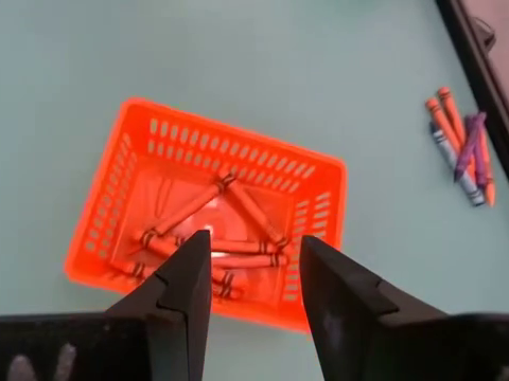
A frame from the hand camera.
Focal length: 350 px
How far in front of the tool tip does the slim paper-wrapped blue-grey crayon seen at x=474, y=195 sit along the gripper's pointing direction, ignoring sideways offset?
About 197 millimeters.
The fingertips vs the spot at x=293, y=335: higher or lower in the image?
Higher.
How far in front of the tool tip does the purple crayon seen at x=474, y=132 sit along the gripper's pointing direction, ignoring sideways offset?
About 228 millimeters.
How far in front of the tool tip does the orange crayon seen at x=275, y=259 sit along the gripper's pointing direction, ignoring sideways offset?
About 118 millimeters.
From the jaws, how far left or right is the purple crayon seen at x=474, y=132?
Right by 224 millimeters.
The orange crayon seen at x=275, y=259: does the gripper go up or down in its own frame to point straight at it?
Down.
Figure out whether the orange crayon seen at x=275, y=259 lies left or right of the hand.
Right.
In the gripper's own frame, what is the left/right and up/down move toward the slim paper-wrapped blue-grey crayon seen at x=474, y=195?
Right by 216 millimeters, then down by 58 millimeters.
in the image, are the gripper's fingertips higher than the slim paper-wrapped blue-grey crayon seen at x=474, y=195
No.
